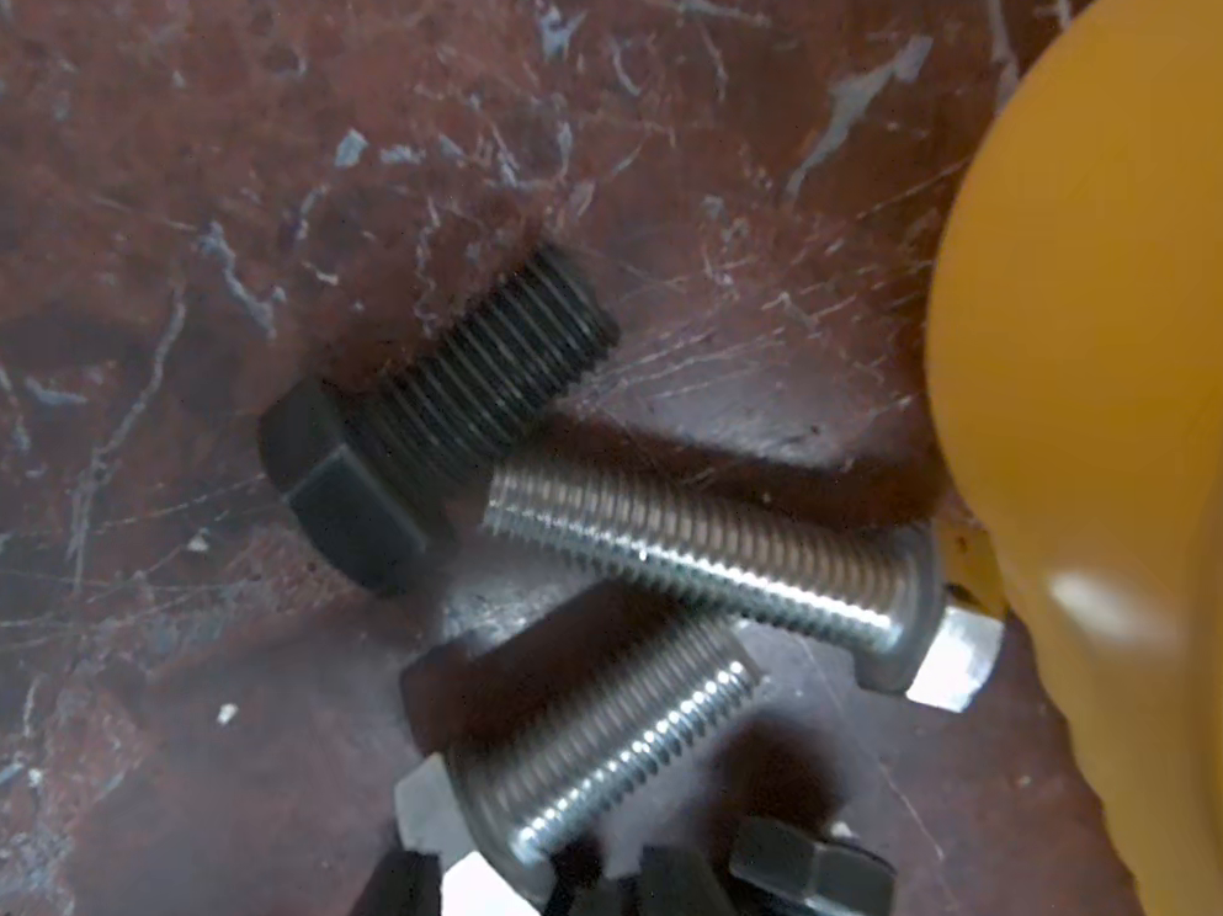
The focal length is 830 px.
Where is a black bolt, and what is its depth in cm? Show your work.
Position in the image: (367, 461)
Opposite edges: (299, 522), (604, 312)
Size in pixels = √((604 − 299)² + (522 − 312)²) = 370 px
True size ≈ 3.9 cm
Depth = focal length × true size ÷ size in pixels = 830 × 3.9 ÷ 370 = 8.7 cm
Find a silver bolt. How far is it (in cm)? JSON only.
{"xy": [844, 589], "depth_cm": 10.3}
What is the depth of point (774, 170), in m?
0.102
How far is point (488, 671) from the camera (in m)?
0.122
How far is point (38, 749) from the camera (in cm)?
12.1
